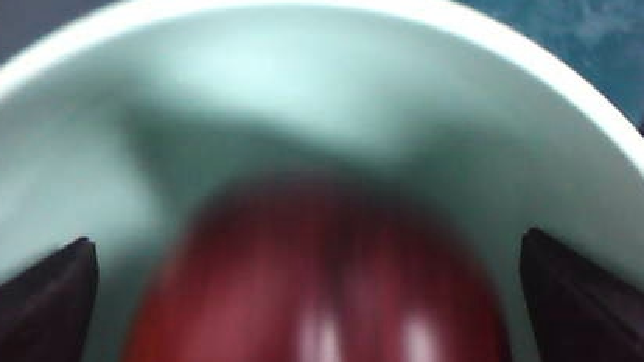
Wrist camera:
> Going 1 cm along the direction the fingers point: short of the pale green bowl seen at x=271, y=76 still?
yes
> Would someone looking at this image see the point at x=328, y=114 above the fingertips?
yes
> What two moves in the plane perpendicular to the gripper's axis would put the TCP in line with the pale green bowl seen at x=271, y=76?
left: 0.9 cm / up: 2.5 cm
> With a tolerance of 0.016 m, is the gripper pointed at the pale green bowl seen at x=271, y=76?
no
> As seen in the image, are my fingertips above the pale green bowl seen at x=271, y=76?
no
